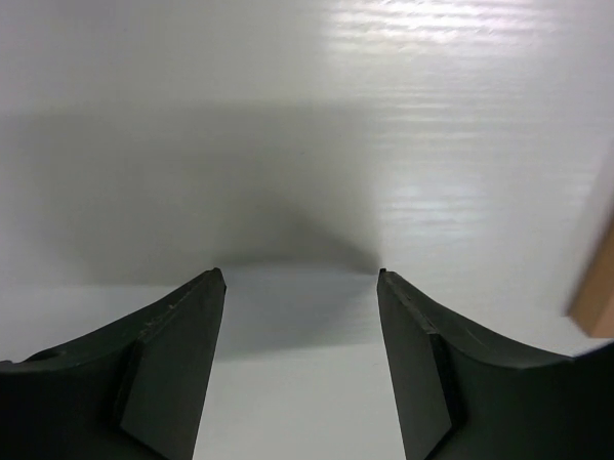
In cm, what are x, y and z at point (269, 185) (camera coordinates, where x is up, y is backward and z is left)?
(1.5, -13.7, 1.3)

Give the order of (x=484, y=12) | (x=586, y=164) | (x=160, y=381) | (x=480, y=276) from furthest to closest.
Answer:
(x=480, y=276), (x=586, y=164), (x=484, y=12), (x=160, y=381)

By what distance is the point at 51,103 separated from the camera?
120 mm

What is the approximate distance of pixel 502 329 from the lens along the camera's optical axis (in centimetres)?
17.7

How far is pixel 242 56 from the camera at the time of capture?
4.62 inches

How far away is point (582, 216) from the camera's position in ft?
0.497

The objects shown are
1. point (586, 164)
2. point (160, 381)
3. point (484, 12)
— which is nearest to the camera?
point (160, 381)

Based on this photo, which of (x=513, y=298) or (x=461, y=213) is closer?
(x=461, y=213)

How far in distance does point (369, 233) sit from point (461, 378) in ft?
0.290

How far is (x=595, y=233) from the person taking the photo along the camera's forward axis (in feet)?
0.510

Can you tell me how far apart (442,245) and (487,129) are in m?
0.045

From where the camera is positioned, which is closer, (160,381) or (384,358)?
(160,381)

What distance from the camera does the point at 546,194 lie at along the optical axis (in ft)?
0.478

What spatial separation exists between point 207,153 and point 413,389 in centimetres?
9.2

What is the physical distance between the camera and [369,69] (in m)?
0.121

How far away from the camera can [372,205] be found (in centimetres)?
14.3

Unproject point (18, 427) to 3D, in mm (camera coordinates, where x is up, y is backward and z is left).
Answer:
(-26, -53, 38)

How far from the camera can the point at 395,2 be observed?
113mm

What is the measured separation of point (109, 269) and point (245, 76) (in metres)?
0.086

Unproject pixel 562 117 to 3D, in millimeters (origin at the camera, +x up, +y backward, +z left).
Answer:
(38, -132, -86)

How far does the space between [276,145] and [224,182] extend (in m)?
0.021

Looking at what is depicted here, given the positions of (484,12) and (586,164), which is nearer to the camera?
(484,12)
